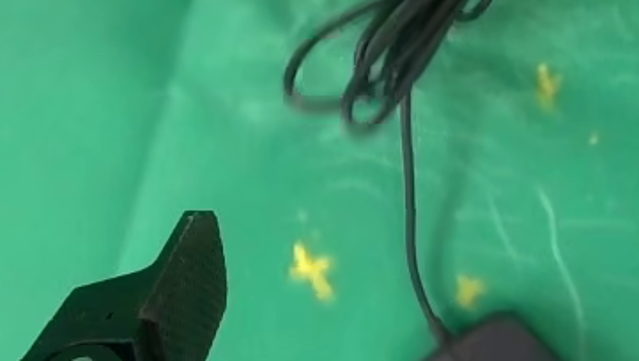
As far as I can tell, the spot at pixel (344,354) is twenty-eight centimetres from the camera.
The straight-line distance between the spot at pixel (186,66) and the spot at pixel (395,307) is eleven centimetres.
Comparing how far the spot at pixel (183,25) and the spot at pixel (239,335) are from the camera, the nearer is the spot at pixel (183,25).
The distance between the lens and the spot at pixel (562,261) is twenty-eight centimetres.
Of the two, the spot at pixel (186,66) and the spot at pixel (395,307), the farther is the spot at pixel (395,307).
From the lens, the spot at pixel (250,264) is about twenty-seven centimetres away.
The straight-line distance between the spot at pixel (183,25) and the spot at pixel (239,335) is eleven centimetres.
